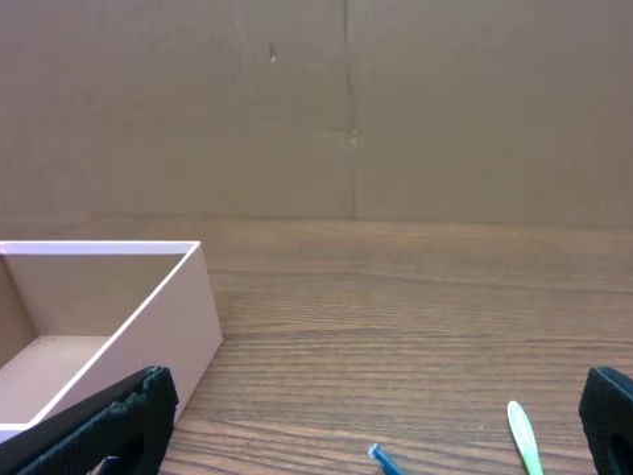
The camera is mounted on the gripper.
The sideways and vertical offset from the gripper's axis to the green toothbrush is 104 millimetres right and 175 millimetres down.
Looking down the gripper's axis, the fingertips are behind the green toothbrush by 153 millimetres.
